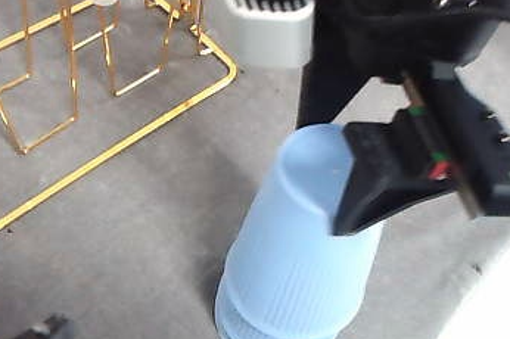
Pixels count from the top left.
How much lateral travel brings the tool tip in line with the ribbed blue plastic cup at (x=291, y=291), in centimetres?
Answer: Left: 1.6 centimeters
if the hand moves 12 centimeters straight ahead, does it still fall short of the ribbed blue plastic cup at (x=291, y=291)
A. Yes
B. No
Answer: A
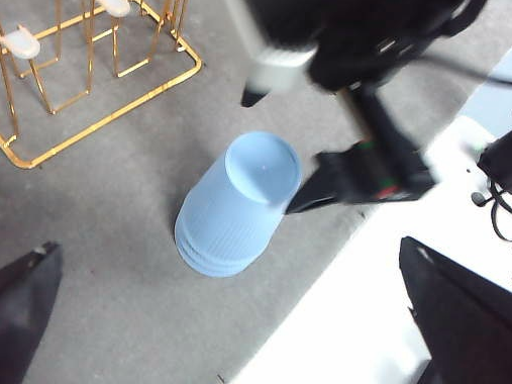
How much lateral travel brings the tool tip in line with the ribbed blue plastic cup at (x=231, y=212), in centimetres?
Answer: Left: 0.1 centimeters
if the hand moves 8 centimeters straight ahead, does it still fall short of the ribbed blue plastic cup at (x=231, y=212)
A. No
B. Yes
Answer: B
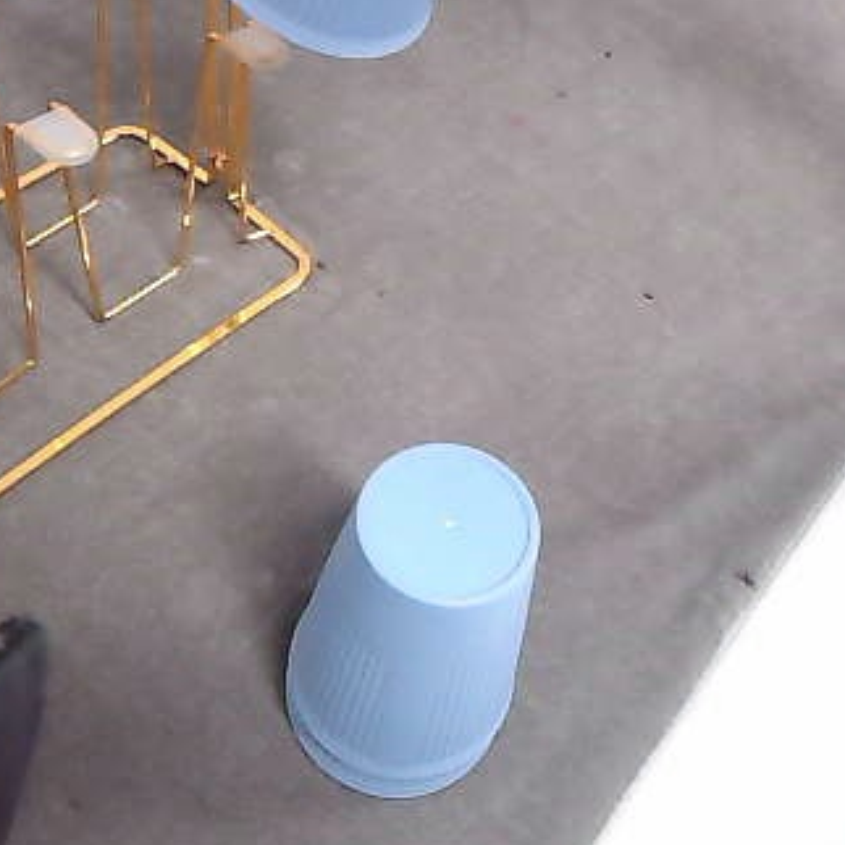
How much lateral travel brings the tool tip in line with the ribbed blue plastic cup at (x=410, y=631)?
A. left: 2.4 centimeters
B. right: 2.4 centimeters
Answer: A
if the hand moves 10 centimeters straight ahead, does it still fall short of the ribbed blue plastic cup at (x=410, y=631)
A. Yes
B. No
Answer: A
